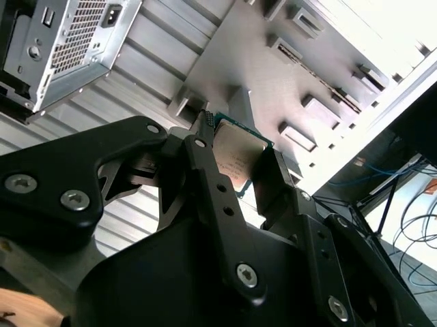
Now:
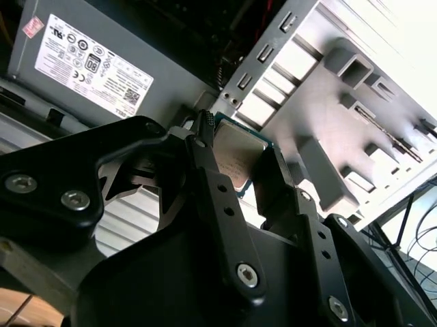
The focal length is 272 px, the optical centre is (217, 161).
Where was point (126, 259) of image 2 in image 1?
on the gripper
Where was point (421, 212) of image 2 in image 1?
[405, 202]
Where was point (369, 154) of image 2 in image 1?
[304, 106]
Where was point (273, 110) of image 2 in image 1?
[197, 55]
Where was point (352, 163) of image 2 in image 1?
[289, 118]
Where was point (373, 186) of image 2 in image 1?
[315, 144]
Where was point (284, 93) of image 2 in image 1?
[206, 36]
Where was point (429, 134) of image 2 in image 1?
[364, 79]
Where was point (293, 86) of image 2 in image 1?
[214, 27]
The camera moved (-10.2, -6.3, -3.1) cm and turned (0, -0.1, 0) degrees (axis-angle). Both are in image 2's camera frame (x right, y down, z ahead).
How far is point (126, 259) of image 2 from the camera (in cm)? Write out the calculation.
Match in image 1: it moves with the camera, so can't triangulate
Depth ≈ 6.4 cm
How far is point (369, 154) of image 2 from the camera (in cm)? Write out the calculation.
Match in image 1: (304, 106)
Lens distortion: small
Without the rotation = (304, 106) rotated by (0, 0.1, 0) degrees = (305, 106)
Parallax in x = 305 - 369 = -64 px
Pixels from centre = 305 - 217 = 88 px
Depth = (focal length * move right - pixels from centre * move ahead) / parallax = (272 * (-10.2) - 88 * (-3.1)) / (-64) = (-2774.4 - (-272.8)) / (-64) = -2501.6 / (-64) = 39.1 cm
